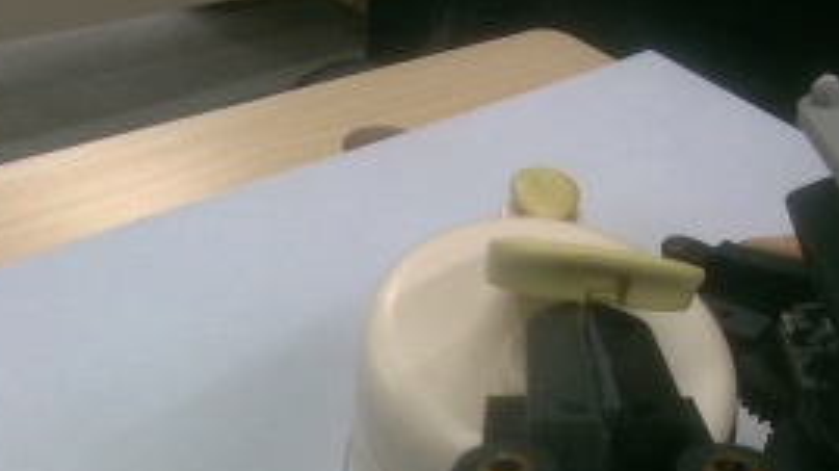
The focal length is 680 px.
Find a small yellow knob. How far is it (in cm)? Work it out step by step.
Location: (541, 191)
Endpoints: (509, 193), (578, 193)
Size in the image = 578 - 509 = 69 px
Real size ≈ 1.8 cm
Distance = focal length * real size / size in the image = 680 * 1.8 / 69 = 17.7 cm
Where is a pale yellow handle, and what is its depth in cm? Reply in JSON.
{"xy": [587, 272], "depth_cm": 10.1}
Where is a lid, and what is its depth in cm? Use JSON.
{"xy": [438, 325], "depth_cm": 12.8}
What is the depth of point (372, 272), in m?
0.305
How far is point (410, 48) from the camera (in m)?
1.493
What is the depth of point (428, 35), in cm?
141.6
